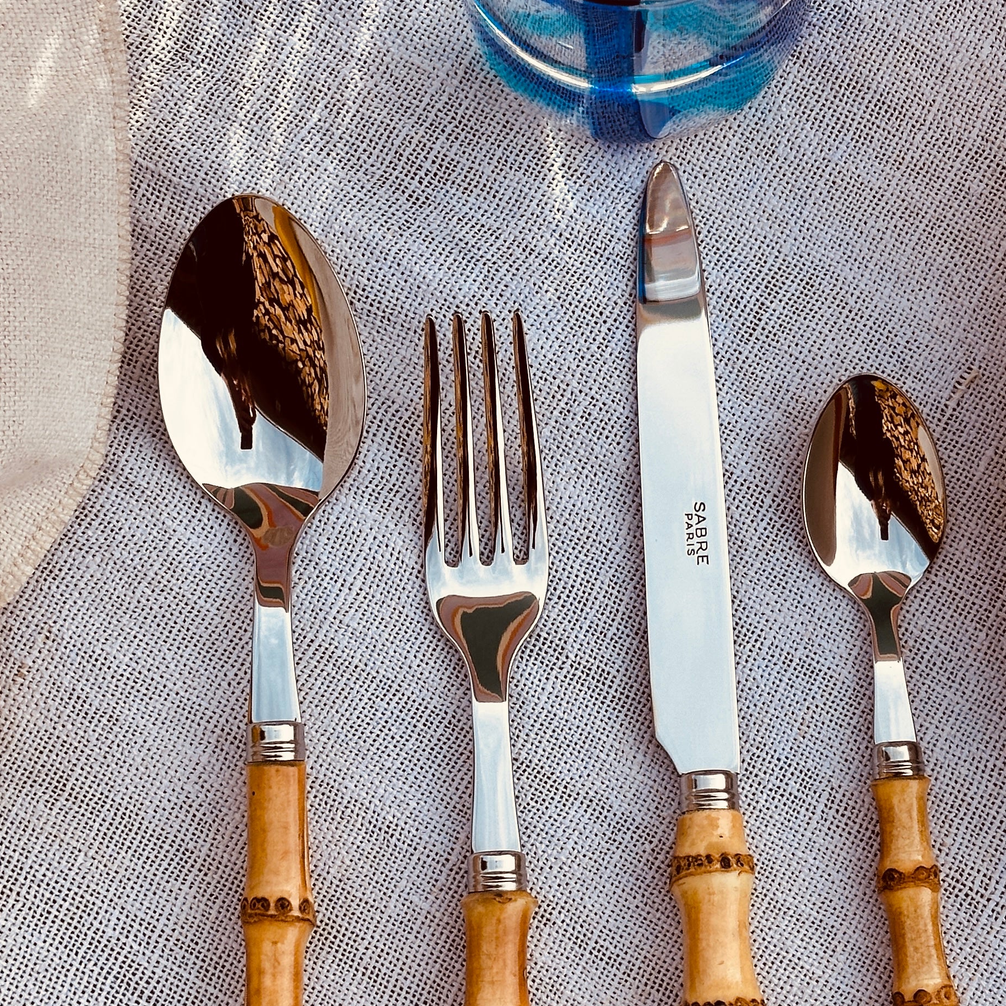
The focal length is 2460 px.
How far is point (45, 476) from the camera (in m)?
0.48
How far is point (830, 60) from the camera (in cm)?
51.3
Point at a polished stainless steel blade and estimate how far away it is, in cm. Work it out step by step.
Pixel: (685, 492)
Edges: (663, 165), (698, 767)
Apparent span = √((698 - 663)² + (767 - 165)²) = 603 px
Physical span ≈ 12.1 cm
Depth = focal length · physical span / apparent span = 2460 · 12.1 / 603 = 49.4 cm
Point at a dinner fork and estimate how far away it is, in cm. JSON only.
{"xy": [494, 871], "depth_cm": 47.1}
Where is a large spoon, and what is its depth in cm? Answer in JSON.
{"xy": [273, 479], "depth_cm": 49.3}
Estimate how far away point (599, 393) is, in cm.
50.2
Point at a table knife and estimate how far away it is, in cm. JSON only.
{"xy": [707, 767], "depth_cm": 47.7}
